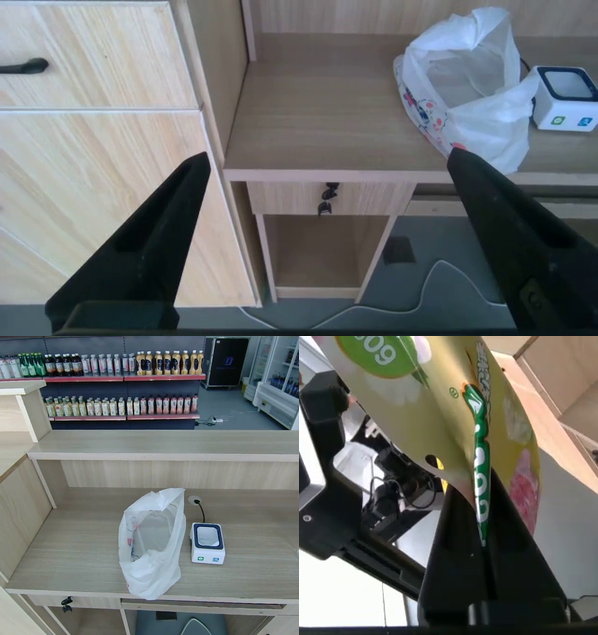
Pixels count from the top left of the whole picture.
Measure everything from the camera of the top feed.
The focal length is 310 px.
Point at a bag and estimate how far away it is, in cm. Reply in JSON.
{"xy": [461, 79], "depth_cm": 61.3}
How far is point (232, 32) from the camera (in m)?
0.510
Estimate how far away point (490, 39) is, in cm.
60.1
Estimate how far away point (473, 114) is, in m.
0.435
